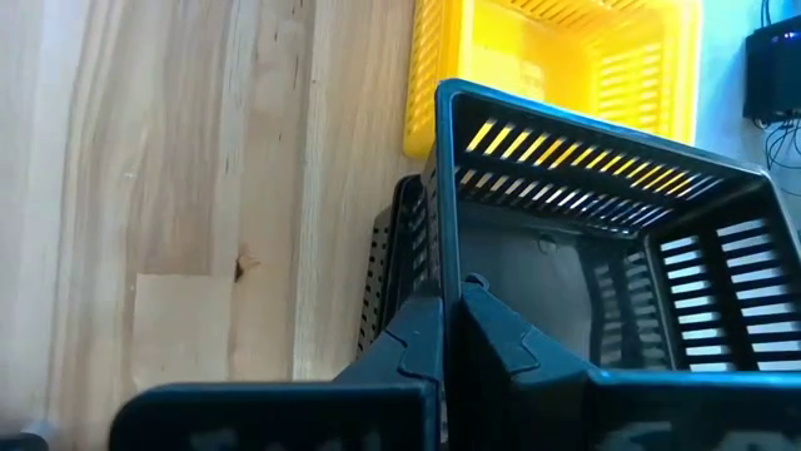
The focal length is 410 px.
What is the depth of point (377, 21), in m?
0.268
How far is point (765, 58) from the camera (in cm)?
225.3
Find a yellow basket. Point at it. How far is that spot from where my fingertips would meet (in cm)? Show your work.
Where the fingertips would meet: pixel (447, 297), depth ≈ 10.9 cm
Yellow basket: pixel (596, 57), depth ≈ 34.2 cm
Forward = object depth - fingertip depth = 34.2 - 10.9 = 23.3 cm
Right of the fingertips ≈ 14.9 cm
Down from the fingertips ≈ -16.2 cm
Total distance = √(forward² + right² + down²) = √(23.3² + 14.9² + (-16.2)²) = 32.1 cm
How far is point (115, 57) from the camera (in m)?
0.202
